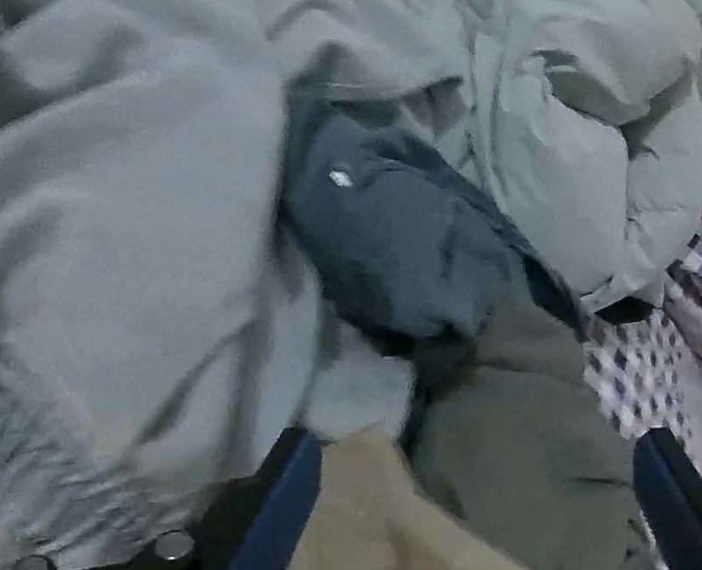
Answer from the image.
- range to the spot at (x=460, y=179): 15.8 in
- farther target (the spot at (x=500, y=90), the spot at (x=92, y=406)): the spot at (x=500, y=90)
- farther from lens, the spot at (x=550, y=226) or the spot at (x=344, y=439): the spot at (x=550, y=226)
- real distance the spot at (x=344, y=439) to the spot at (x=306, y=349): 1.8 in
